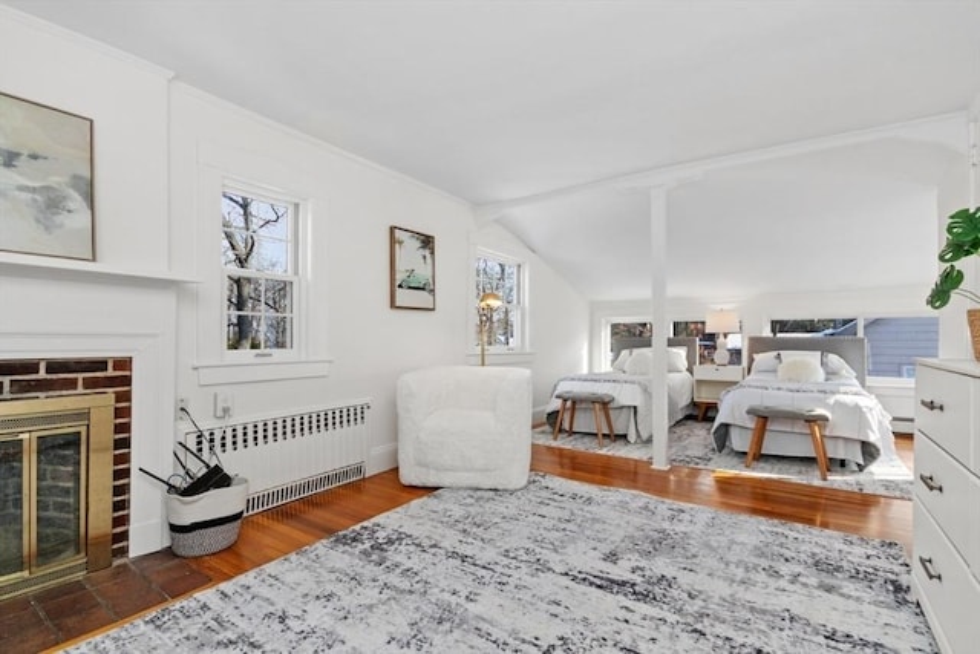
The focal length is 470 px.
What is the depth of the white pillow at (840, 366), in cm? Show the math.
Edge pixels: (824, 369), (855, 372)
Real size ≈ 34.1 cm
Apparent size = √((855 − 824)² + (372 − 369)²) = 31 px
Depth = focal length × real size / apparent size = 470 × 34.1 / 31 = 517.0 cm
